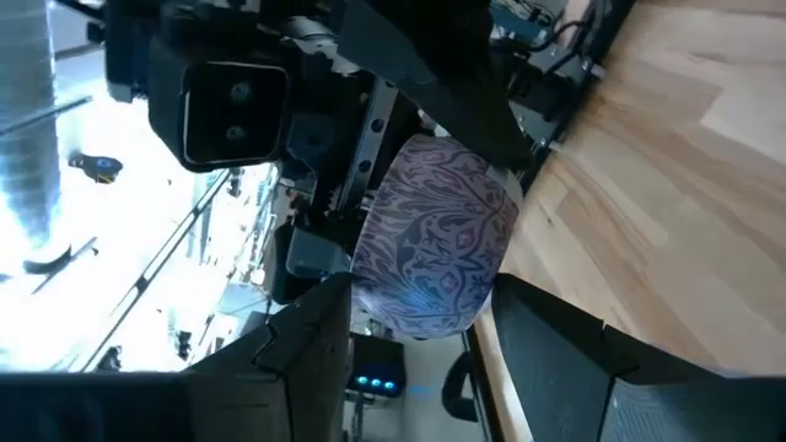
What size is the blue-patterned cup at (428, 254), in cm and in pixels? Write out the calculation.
True span ≈ 5.5 cm
Opposite edges: (398, 330), (470, 151)
Span in pixels = sqrt((470 - 398)^2 + (330 - 151)^2) = 193 px
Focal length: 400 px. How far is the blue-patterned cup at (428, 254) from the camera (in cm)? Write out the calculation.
Distance from the camera = focal length * true span / span in pixels = 400 * 5.5 / 193 = 11.4 cm
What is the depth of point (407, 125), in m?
0.19
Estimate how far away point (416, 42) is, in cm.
12.9
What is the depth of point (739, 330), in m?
0.28
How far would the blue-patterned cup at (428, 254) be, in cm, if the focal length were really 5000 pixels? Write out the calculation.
Distance from the camera = focal length * true span / span in pixels = 5000 * 5.5 / 193 = 142.5 cm
